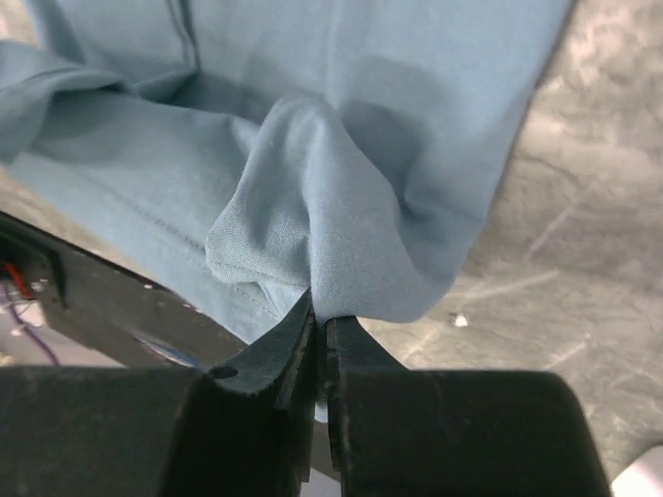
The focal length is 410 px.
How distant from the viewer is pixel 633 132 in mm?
144

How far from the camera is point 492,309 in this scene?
0.663 feet

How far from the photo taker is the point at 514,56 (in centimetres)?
14.6

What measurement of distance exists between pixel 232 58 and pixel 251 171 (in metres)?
0.081

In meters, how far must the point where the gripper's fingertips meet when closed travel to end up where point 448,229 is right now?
0.066

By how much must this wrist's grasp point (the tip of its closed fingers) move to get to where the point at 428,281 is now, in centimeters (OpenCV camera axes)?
(4.1, -0.5, 1.4)

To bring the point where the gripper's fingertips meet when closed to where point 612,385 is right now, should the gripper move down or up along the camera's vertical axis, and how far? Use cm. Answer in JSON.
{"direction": "down", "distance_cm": 4.8}

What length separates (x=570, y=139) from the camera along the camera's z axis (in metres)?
0.154

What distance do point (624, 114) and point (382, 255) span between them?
0.100 meters

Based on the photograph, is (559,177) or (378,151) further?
(378,151)

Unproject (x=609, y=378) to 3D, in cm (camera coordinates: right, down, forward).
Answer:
(12.8, 6.3, 19.1)

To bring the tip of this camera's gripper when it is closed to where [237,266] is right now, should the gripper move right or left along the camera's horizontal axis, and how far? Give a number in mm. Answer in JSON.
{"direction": "left", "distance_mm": 35}

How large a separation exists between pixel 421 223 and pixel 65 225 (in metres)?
0.308

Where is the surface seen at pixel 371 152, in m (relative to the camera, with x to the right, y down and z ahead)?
(0.015, -0.043, 0.187)

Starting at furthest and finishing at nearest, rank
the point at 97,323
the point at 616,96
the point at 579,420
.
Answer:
the point at 97,323 → the point at 616,96 → the point at 579,420

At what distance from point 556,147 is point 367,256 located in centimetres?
8.9

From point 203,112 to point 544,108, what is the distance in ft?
0.482

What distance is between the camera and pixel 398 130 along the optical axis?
7.03 inches

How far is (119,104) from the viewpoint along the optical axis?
19.3cm

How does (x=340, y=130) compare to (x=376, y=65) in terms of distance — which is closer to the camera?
(x=340, y=130)

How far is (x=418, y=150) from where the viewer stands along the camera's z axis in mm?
178

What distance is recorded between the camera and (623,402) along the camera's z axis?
0.194 m

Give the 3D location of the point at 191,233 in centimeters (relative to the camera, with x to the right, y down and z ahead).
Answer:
(-7.0, -0.6, 19.1)

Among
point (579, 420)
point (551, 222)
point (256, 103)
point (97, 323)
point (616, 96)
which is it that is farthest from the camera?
point (97, 323)

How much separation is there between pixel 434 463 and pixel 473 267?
17.7 centimetres

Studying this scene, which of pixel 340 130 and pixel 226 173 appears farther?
pixel 226 173

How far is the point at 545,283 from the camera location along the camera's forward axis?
0.184m
